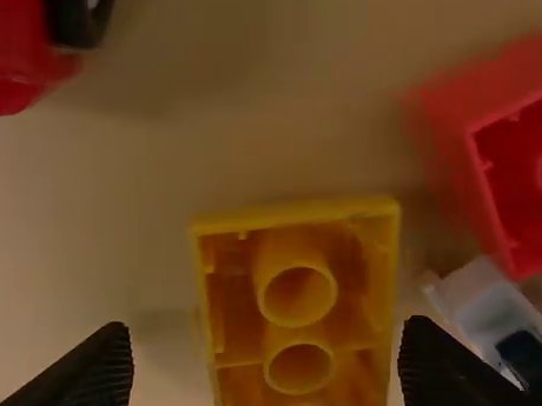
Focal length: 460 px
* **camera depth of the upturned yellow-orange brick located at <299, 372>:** 86 mm
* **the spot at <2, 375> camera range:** 104 mm
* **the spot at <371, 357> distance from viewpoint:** 87 mm
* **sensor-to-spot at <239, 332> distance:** 85 mm
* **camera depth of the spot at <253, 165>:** 89 mm
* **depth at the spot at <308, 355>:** 87 mm
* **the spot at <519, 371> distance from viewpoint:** 85 mm
